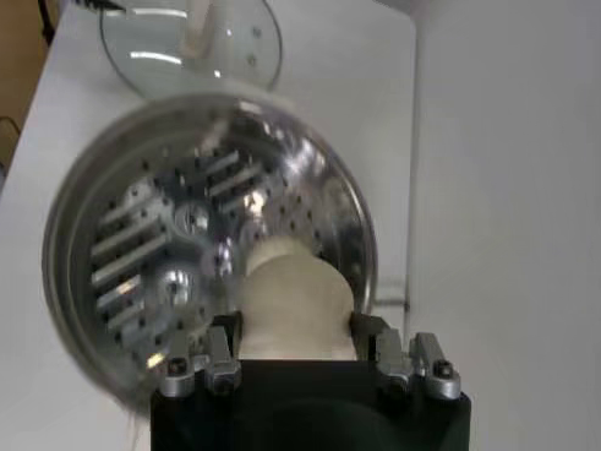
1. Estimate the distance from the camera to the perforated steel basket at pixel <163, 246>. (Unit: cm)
40.0
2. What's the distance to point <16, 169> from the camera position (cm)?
50.1
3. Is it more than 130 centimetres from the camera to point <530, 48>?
no
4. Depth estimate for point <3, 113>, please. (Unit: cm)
116.4
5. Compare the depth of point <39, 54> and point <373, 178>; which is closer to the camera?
point <373, 178>
